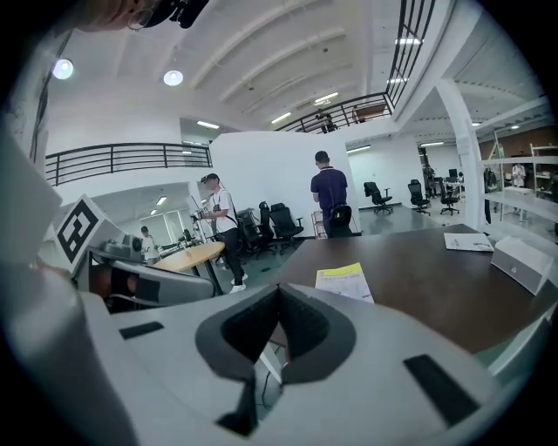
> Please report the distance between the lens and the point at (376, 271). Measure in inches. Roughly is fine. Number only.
18
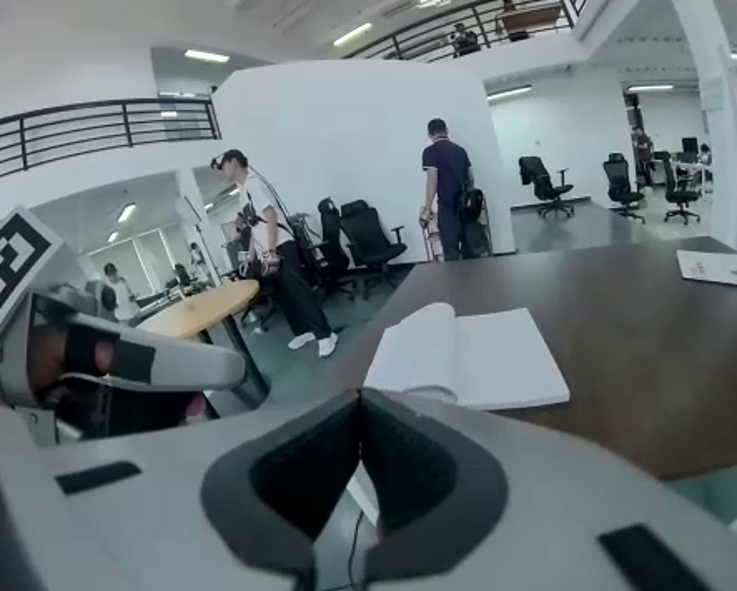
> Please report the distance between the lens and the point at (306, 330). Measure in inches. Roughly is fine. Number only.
97
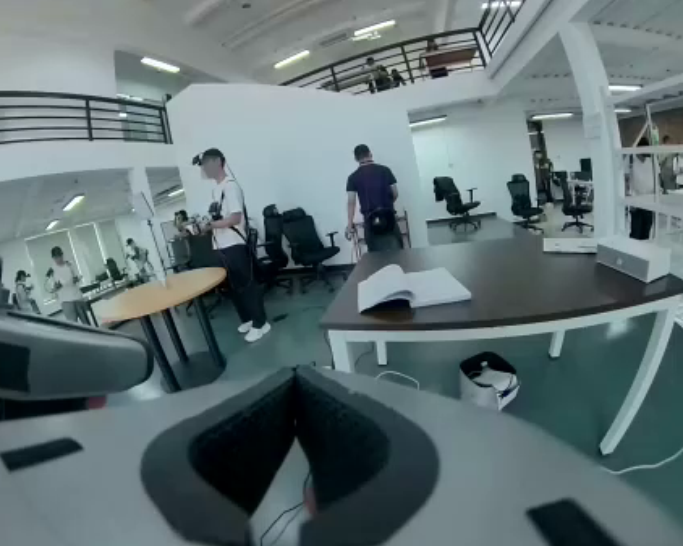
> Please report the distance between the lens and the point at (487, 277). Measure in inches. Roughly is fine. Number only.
34
